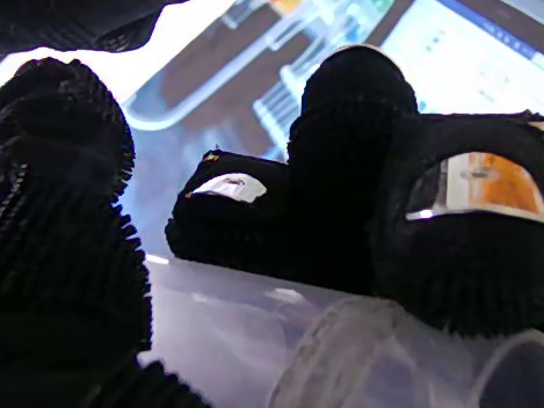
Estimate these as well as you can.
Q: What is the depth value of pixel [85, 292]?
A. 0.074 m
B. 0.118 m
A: A
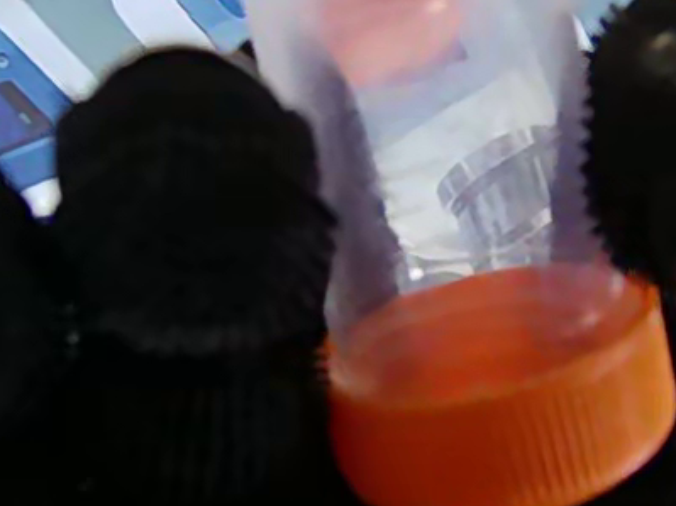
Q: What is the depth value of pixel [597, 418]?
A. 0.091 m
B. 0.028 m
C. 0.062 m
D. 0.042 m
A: A
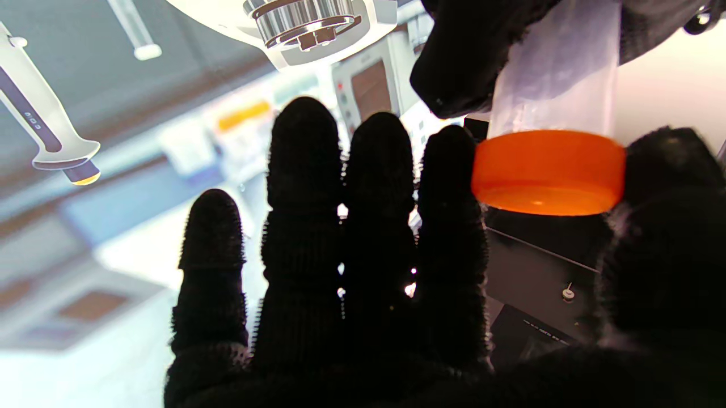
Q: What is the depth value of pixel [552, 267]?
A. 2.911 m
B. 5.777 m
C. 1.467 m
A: A
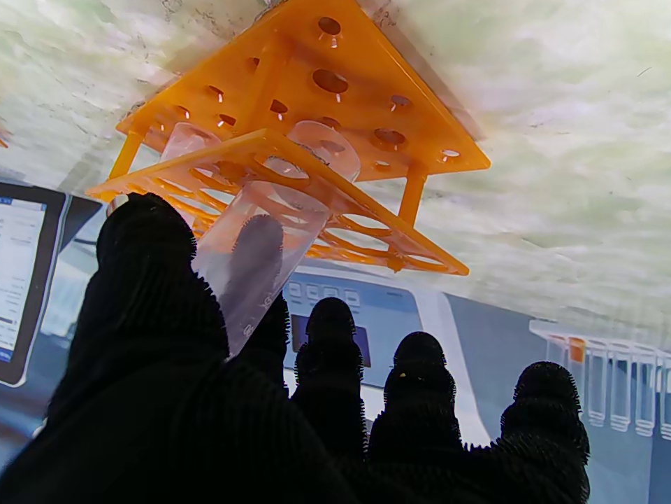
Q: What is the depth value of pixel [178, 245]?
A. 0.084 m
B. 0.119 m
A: A
